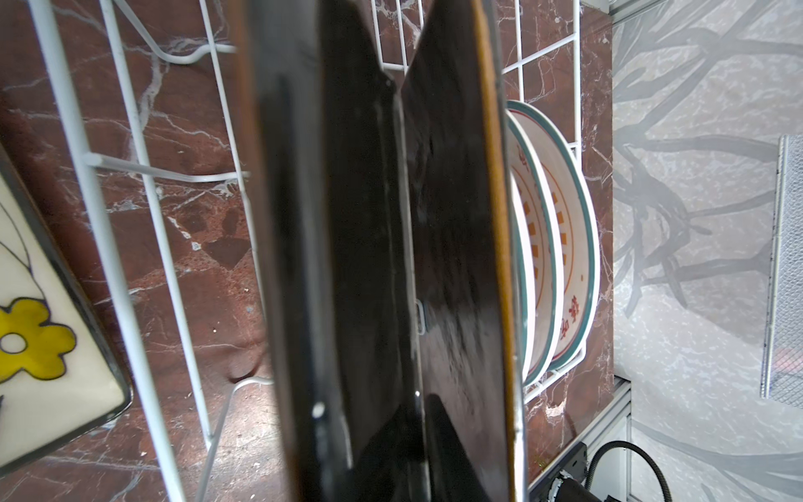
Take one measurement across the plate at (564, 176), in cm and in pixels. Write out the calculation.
Real span ≈ 12.6 cm
Edges: (544, 115), (580, 347)
Span in pixels = √((580 − 544)² + (347 − 115)²) = 235 px
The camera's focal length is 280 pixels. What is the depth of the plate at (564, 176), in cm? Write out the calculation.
Distance = focal length × real span / span in pixels = 280 × 12.6 / 235 = 15.0 cm
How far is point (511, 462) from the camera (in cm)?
7.2
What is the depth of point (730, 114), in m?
0.46
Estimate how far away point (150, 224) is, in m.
0.19
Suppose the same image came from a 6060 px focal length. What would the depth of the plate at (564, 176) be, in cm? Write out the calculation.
Distance = focal length × real span / span in pixels = 6060 × 12.6 / 235 = 324.9 cm
